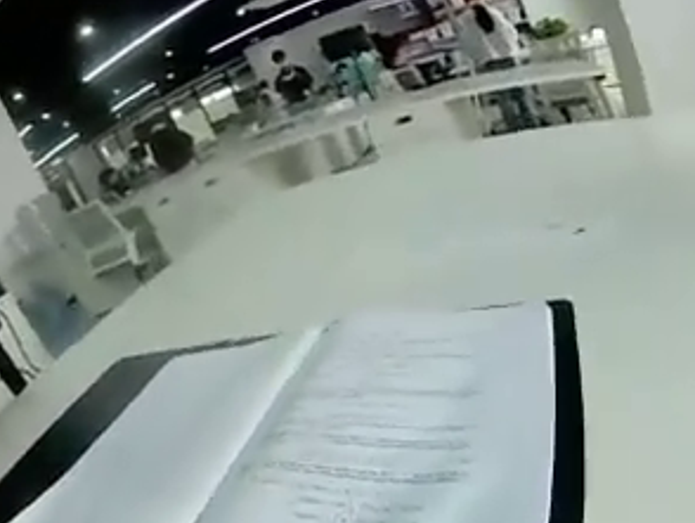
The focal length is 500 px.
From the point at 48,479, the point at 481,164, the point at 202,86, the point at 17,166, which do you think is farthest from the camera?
the point at 202,86

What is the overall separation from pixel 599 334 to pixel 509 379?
7.9 centimetres

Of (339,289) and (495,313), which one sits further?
(339,289)

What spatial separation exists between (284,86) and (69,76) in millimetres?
2381

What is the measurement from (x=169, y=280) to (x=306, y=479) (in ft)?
2.069

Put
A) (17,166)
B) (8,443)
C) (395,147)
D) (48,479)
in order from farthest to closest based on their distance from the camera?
(17,166) → (395,147) → (8,443) → (48,479)

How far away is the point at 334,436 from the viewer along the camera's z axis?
0.896ft

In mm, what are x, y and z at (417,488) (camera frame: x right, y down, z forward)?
(37, 105, 219)

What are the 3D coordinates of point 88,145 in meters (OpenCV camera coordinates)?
(-2.580, -1.353, 4.666)

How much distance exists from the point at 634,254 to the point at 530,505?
28.1cm

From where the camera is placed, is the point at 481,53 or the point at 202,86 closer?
the point at 481,53

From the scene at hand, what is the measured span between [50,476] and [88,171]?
504.9 cm

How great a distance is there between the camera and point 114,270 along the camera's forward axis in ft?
10.652

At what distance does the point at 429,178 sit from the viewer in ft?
2.682

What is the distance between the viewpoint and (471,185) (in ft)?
2.303

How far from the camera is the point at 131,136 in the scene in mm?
4932

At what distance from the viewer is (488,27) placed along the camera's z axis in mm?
4049

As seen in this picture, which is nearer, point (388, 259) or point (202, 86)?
point (388, 259)

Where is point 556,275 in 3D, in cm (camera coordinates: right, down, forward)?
(17.2, 0.2, 38.8)

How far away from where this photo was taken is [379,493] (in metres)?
0.224

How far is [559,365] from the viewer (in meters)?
0.282

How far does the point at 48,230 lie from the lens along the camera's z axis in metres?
3.407

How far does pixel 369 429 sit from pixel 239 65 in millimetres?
5826
